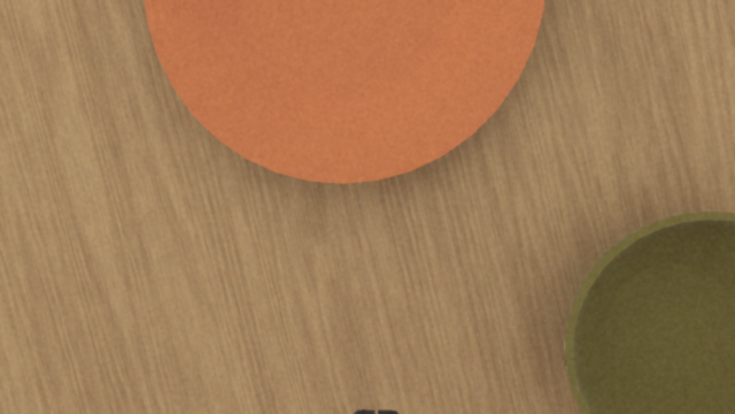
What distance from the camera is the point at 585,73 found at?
0.248 meters

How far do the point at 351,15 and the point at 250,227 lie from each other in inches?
3.94

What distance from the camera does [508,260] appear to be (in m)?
0.256

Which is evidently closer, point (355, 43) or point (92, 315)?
point (355, 43)

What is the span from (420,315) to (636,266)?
9.2cm

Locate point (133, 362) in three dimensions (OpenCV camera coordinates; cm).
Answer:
(-10.6, 7.1, 27.1)

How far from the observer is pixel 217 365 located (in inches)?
10.57

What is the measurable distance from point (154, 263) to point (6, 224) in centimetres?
7.1

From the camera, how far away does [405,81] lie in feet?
0.818

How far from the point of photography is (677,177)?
0.249 meters

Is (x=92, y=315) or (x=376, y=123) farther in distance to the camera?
(x=92, y=315)

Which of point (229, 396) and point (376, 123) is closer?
point (376, 123)

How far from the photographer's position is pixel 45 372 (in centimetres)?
27.4

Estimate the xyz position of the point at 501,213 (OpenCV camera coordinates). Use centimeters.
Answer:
(5.7, 0.3, 25.5)

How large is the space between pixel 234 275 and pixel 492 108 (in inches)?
5.17

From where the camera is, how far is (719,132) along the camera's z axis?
24.7 cm

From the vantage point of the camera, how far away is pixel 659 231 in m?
0.231
